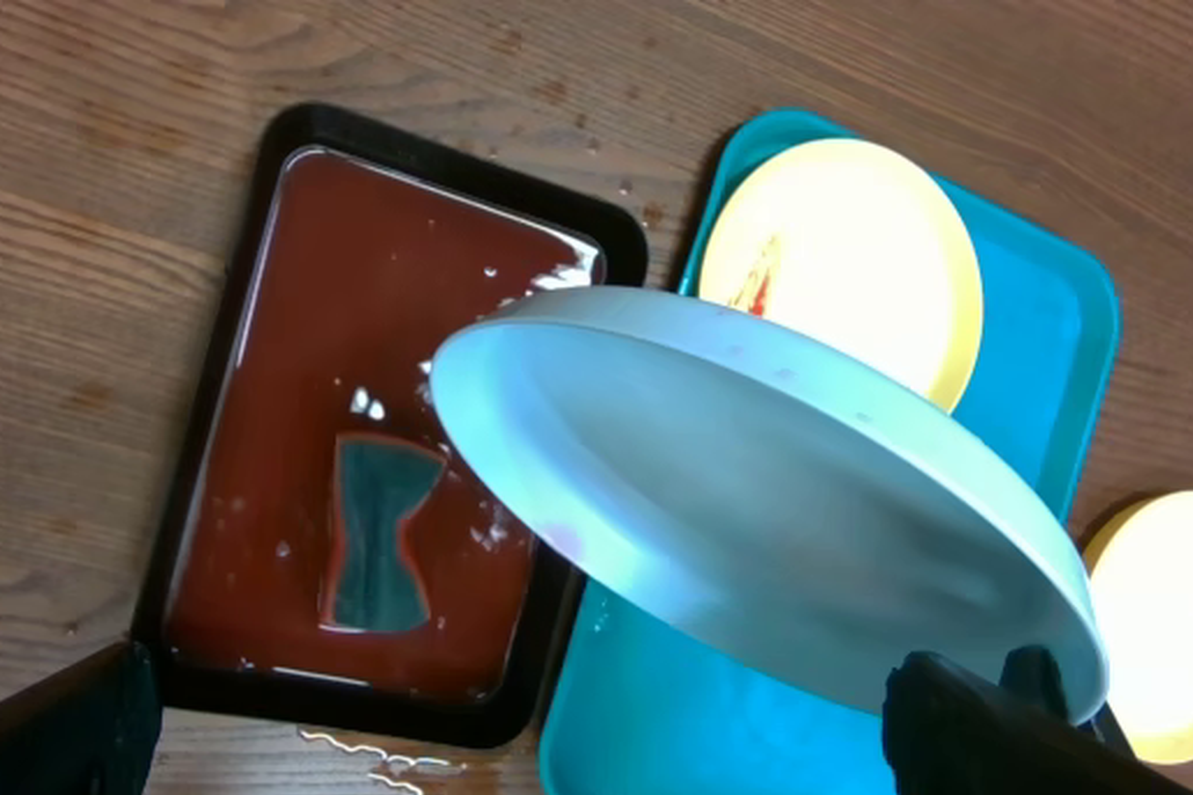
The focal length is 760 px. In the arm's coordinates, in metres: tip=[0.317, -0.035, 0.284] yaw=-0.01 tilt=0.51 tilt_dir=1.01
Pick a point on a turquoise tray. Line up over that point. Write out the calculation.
Turquoise tray: pixel (689, 745)
Where the gripper would land: (358, 472)
Gap right in the image ~ 0.186 m
Gap up in the image ~ -0.160 m
Image right, in the arm's axes = (cos(yaw), sin(yaw)) = (cos(-0.01), sin(-0.01)) = (1.000, -0.010)
Image up, in the arm's axes = (-sin(yaw), cos(yaw)) = (0.010, 1.000)
Move = gap right * image right + gap up * image up = 0.186 * (1.000, -0.010) + (-0.160) * (0.010, 1.000) = (0.184, -0.162) m
Target = tip + move = (0.317, -0.035) + (0.184, -0.162) = (0.501, -0.197) m
Distance to move = sqrt(0.184**2 + (-0.162)**2) = 0.245 m
Lined up before the move (within 0.02 m)? 0.245 >= 0.02, so no
